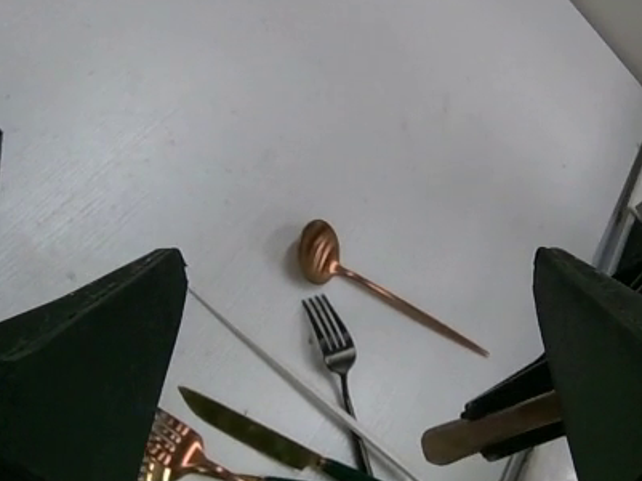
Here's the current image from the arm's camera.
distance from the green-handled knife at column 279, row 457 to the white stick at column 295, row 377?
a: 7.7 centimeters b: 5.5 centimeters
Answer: b
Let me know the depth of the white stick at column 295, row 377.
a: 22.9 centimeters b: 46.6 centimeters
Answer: b
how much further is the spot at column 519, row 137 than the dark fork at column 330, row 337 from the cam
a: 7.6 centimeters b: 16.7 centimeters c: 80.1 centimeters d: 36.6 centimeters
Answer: b
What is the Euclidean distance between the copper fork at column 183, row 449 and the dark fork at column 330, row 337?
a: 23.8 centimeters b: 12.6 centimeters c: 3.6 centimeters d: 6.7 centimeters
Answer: b
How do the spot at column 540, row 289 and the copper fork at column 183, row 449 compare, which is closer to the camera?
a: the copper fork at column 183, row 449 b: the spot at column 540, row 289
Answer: b
